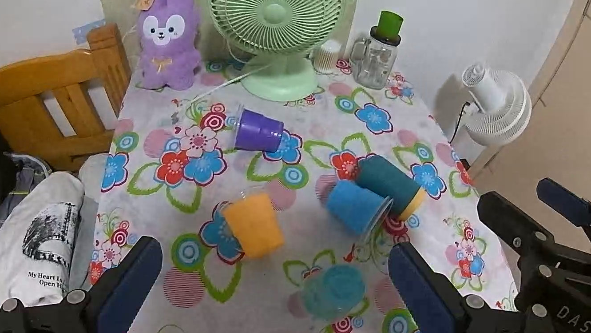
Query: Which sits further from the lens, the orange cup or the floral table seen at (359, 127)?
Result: the floral table
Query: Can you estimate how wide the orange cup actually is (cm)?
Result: 6.0 cm
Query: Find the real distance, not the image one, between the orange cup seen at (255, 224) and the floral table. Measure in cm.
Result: 31.4 cm
